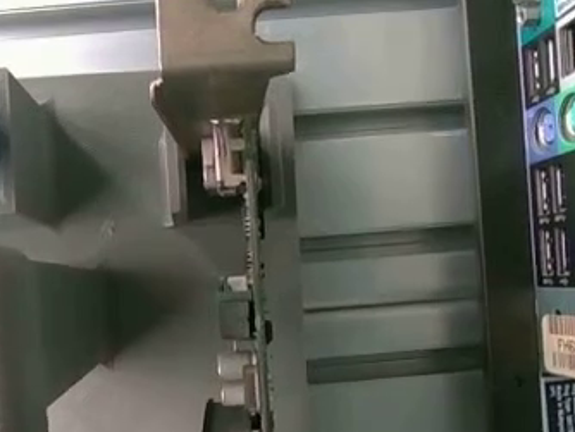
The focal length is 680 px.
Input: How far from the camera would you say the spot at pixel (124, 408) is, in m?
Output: approx. 0.205 m
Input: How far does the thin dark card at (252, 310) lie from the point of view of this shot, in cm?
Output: approx. 14.4 cm
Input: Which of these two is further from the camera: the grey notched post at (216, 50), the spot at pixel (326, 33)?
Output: the spot at pixel (326, 33)
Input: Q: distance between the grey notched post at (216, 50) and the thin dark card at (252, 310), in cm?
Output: approx. 6.3 cm
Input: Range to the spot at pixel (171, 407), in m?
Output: approx. 0.208 m
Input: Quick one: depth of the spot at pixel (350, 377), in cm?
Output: approx. 22.2 cm
